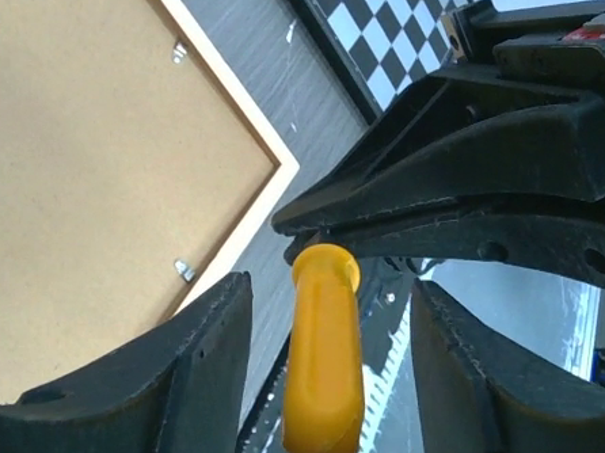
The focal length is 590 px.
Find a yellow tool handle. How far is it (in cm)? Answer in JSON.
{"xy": [323, 410], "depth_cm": 10.5}
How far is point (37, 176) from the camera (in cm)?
32.4
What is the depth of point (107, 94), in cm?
36.6
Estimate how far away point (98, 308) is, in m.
0.341
